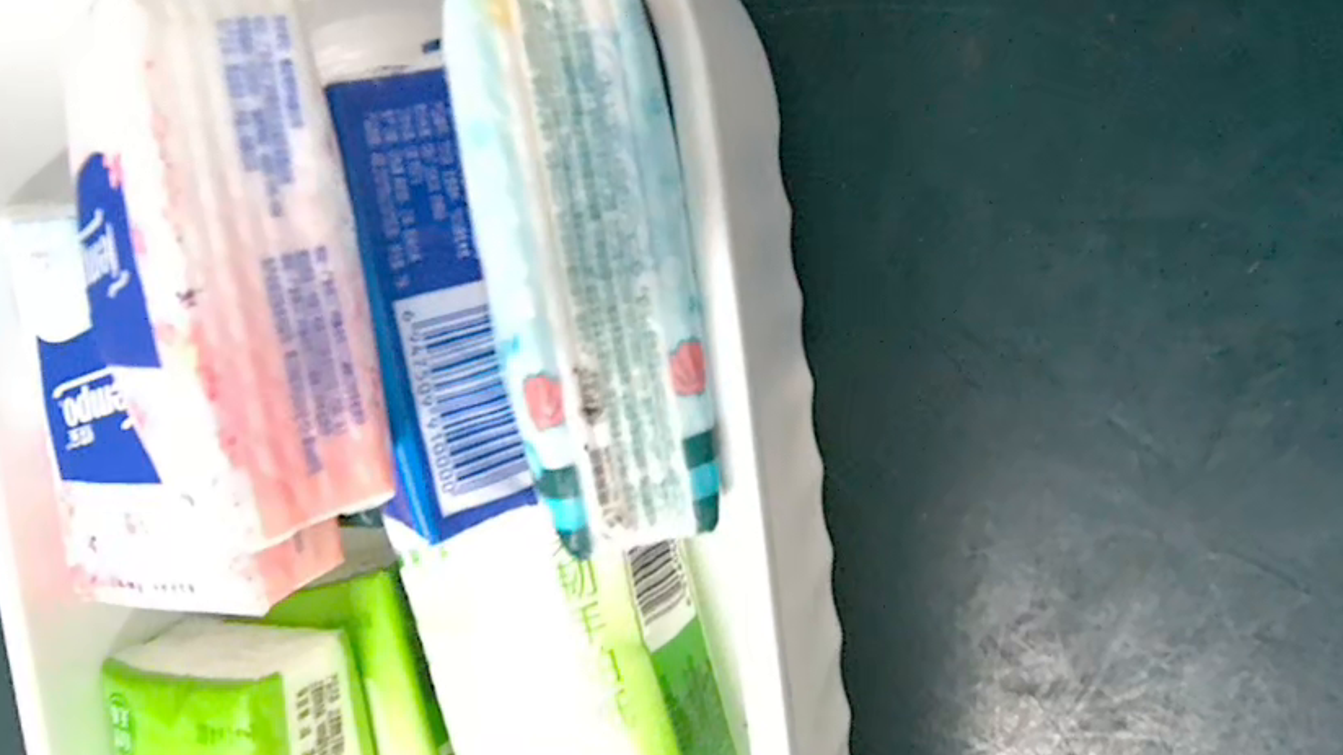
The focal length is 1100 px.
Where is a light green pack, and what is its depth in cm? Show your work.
Location: (572, 669)
Endpoints: (444, 724), (709, 653)
Size in the image = √((709 − 444)² + (724 − 653)²) = 274 px
Physical size ≈ 5.5 cm
Depth = focal length × physical size ÷ size in the image = 1100 × 5.5 ÷ 274 = 22.1 cm
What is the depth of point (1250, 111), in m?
0.19
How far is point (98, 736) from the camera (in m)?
0.23
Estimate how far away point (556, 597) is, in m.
0.21
